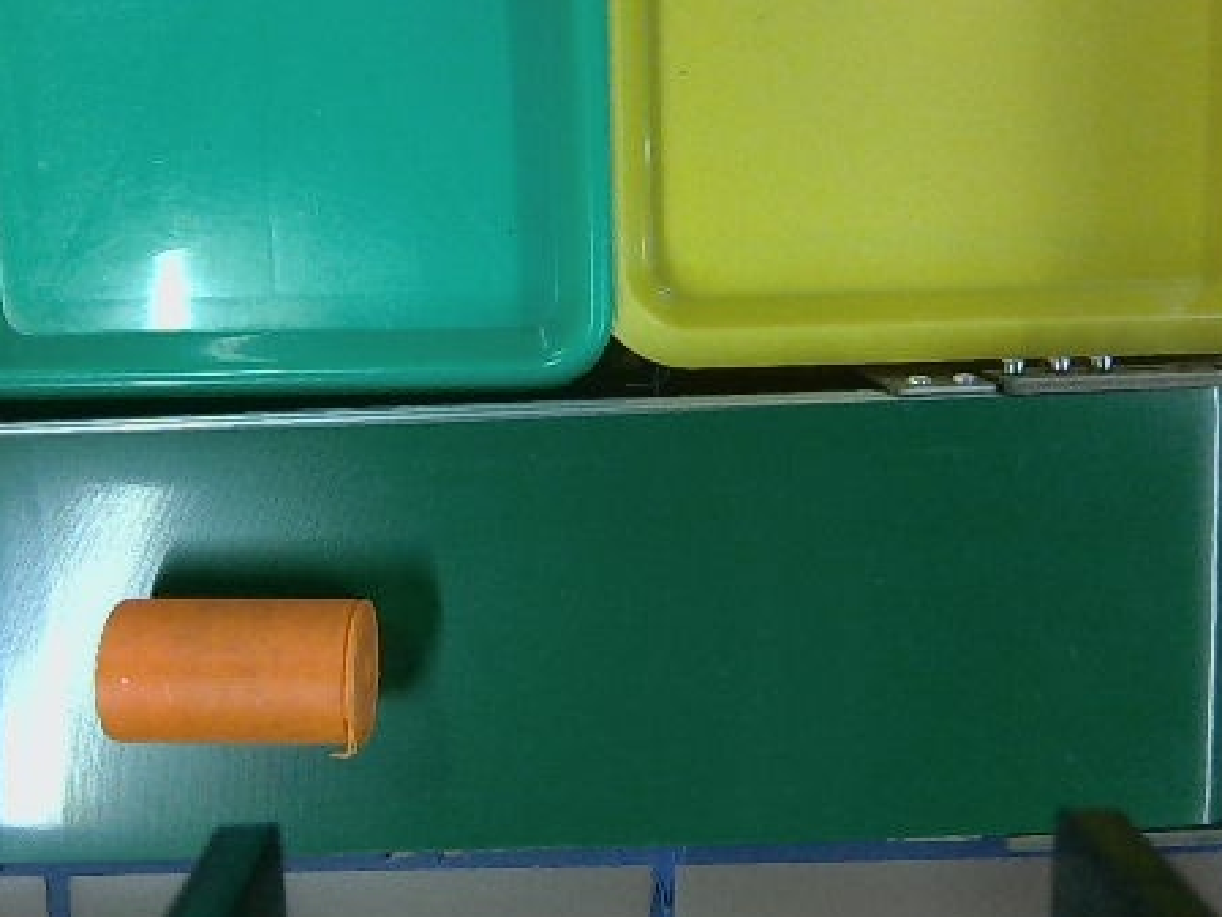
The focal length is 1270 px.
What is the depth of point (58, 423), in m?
0.43
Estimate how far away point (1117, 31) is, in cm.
45.8
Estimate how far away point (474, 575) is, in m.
0.42
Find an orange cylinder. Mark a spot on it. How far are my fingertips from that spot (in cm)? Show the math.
Where the fingertips would meet: pixel (659, 844), depth ≈ 16.0 cm
Orange cylinder: pixel (189, 668), depth ≈ 40.1 cm
Forward = object depth - fingertip depth = 40.1 - 16.0 = 24.1 cm
Right of the fingertips ≈ -13.1 cm
Down from the fingertips ≈ 3.1 cm
Total distance = √(forward² + right² + down²) = √(24.1² + (-13.1)² + 3.1²) = 27.6 cm
